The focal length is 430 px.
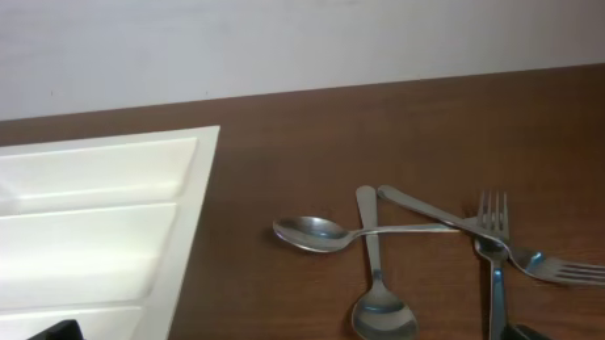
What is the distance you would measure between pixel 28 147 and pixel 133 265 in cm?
19.4

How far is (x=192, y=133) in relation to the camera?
1.376ft

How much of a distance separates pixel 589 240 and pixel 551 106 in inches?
9.50

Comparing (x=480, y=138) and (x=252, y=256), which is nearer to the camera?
(x=252, y=256)

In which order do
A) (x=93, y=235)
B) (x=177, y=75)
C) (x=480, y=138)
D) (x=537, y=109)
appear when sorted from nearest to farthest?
(x=93, y=235) → (x=480, y=138) → (x=537, y=109) → (x=177, y=75)

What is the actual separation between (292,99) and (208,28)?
0.471 feet

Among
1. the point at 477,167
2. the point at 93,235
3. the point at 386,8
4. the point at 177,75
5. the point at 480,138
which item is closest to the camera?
the point at 93,235

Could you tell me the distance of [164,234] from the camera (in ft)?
1.109

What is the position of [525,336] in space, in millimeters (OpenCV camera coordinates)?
(45, 33, 85)

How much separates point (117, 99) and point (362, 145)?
364 mm

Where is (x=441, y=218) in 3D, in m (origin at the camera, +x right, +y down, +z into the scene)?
(0.117, 0.041, 0.360)

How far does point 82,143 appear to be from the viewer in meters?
0.422

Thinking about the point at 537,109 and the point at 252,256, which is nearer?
the point at 252,256

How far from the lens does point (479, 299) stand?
0.951 feet

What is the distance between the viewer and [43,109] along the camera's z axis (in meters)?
0.608

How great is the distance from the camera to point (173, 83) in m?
0.597

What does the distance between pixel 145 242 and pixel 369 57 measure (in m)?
0.390

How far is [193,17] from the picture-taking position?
1.812ft

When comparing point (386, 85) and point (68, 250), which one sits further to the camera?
point (386, 85)

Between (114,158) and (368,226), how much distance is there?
255 millimetres

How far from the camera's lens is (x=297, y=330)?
11.02 inches

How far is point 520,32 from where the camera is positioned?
0.576 meters

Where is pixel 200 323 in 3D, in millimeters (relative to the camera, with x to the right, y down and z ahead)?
(-71, 107, 289)
